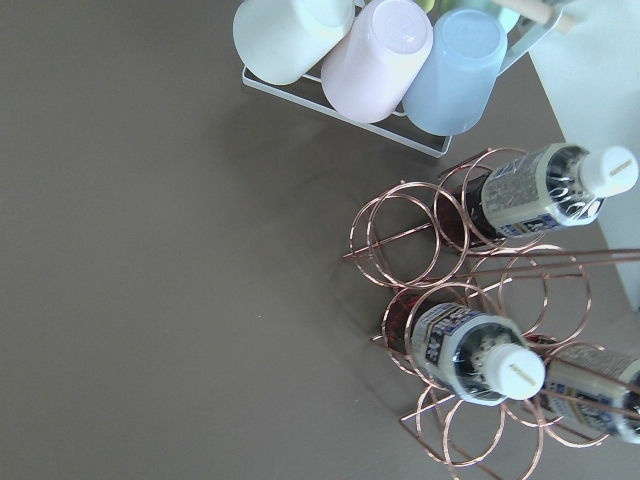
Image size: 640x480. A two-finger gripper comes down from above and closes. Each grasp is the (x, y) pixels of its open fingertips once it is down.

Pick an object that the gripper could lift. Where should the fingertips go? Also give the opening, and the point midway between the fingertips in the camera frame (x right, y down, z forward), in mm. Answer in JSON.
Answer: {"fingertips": [[359, 196], [384, 223]], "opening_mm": 38, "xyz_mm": [54, -34, 481]}

